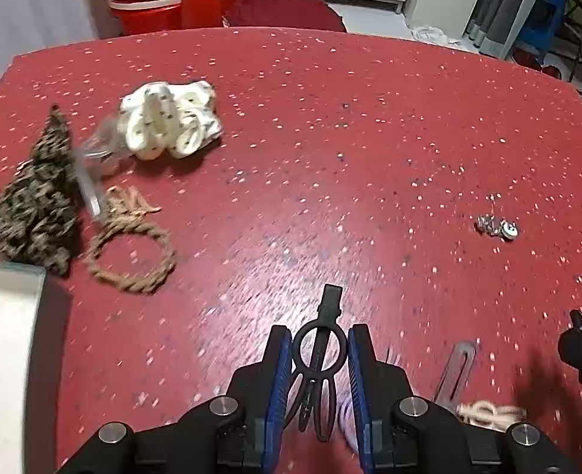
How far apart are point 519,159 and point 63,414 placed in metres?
0.402

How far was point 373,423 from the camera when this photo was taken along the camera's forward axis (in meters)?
0.068

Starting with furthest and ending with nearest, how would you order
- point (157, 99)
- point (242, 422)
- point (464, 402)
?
point (157, 99) → point (464, 402) → point (242, 422)

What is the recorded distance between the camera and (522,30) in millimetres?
1308

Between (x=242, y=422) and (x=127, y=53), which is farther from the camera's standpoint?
(x=127, y=53)

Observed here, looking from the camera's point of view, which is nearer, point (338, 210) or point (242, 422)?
point (242, 422)

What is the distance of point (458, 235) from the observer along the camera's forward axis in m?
0.238

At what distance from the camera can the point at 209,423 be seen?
0.068m

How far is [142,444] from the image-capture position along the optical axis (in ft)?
0.212

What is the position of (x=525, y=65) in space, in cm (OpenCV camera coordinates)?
(108.0, -81.6, 132.0)

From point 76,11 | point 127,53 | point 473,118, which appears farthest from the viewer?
point 76,11

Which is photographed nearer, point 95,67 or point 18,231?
point 18,231

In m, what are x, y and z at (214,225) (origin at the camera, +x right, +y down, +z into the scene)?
(-0.050, -0.007, 0.233)

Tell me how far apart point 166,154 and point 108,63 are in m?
0.171

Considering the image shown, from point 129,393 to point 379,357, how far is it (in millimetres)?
144

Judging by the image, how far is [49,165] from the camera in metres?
0.201

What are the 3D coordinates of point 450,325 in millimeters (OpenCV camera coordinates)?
(98, 55, 207)

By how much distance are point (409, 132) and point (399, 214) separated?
8.6 cm

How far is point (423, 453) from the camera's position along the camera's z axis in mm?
58

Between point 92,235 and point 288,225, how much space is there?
134mm

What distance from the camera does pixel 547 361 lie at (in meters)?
0.195

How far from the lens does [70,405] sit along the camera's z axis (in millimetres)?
171

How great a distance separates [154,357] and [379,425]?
15.8cm
